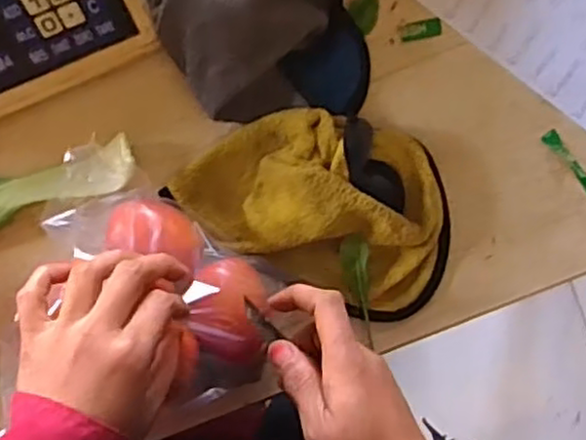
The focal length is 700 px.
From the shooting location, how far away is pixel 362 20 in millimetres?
487

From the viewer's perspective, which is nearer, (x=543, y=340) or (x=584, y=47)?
(x=584, y=47)

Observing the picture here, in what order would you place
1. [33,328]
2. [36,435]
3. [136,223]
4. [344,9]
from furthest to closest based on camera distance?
[344,9], [136,223], [33,328], [36,435]

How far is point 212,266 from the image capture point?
44.3 cm

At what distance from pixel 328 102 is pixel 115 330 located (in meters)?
0.219

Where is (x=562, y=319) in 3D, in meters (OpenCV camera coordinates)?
(0.488, 0.181, 1.242)

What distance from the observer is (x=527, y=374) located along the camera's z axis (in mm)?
1250

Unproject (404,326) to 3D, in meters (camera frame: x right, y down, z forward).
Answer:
(0.079, 0.075, 0.486)

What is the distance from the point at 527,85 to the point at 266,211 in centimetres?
20.0

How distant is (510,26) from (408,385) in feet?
2.827

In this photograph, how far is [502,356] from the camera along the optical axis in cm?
124.8

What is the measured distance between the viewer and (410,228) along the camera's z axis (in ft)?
1.520

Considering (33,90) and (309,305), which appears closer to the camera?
(309,305)

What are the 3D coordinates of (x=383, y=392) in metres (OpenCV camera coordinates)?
(0.049, 0.093, 0.368)

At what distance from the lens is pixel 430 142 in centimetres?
48.5

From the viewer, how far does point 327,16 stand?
46.9 cm

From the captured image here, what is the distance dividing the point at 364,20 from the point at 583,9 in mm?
152

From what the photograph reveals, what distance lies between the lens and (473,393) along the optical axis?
1.245 metres

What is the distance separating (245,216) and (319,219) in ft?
0.176

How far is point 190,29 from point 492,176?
0.222 metres

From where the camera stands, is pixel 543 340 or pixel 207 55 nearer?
pixel 207 55

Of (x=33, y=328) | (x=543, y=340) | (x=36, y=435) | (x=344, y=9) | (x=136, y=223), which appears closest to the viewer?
(x=36, y=435)

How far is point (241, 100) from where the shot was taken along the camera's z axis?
0.466 meters
